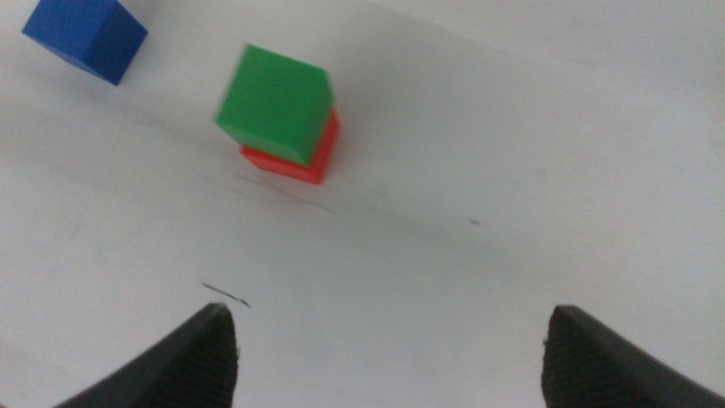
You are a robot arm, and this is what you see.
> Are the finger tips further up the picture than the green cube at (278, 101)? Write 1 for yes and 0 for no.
0
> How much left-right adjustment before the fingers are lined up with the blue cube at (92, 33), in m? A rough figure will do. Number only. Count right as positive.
-0.20
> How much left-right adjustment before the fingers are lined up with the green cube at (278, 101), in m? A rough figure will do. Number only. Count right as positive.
-0.06
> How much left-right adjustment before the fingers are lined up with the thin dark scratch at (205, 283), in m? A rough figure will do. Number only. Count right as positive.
-0.13
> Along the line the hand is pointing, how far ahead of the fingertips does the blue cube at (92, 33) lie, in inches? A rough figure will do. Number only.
11
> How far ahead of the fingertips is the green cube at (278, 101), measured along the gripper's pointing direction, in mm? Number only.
205
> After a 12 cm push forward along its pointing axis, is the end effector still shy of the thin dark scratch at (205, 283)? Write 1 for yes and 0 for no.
1
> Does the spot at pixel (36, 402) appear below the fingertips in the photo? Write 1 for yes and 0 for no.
1
